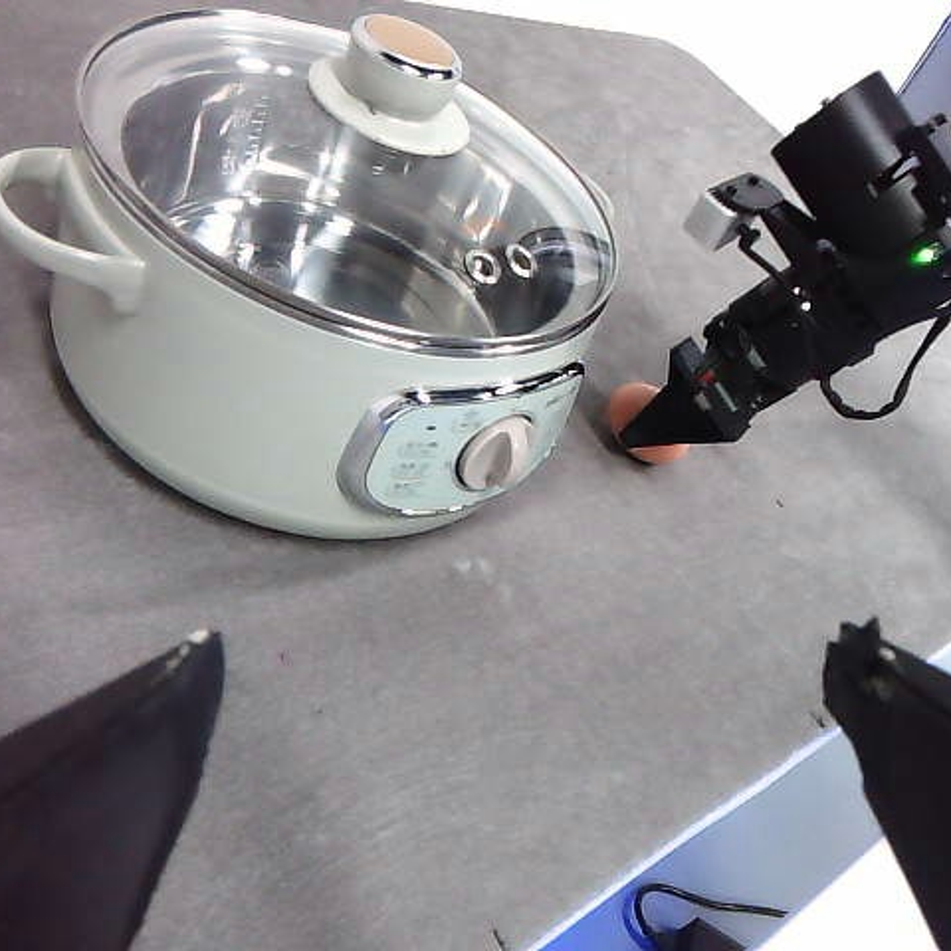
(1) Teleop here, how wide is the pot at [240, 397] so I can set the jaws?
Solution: 0.244 metres
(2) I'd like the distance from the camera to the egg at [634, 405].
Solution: 0.550 metres
